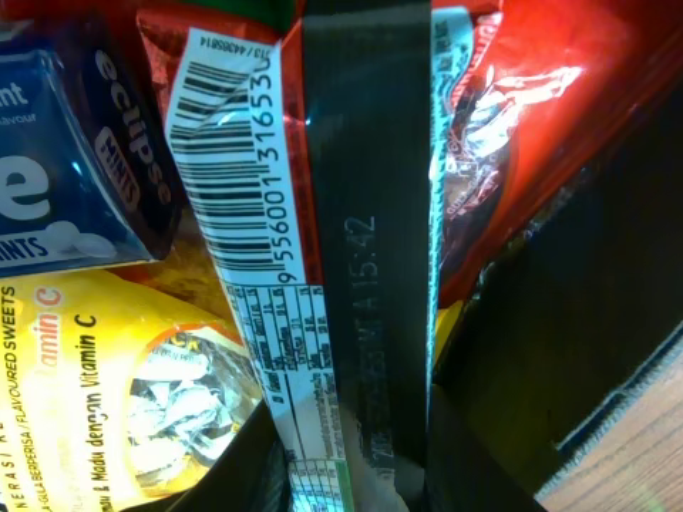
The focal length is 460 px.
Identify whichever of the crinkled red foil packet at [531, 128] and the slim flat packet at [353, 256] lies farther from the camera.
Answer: The crinkled red foil packet.
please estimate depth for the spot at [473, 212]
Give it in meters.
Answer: 0.10 m.
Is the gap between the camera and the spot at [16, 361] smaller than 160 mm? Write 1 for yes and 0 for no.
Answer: 1
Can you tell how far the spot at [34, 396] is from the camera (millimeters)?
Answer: 111 mm.
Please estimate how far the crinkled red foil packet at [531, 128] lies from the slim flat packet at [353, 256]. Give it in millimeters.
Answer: 46 mm.
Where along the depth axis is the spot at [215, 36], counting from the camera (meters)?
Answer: 0.05 m.
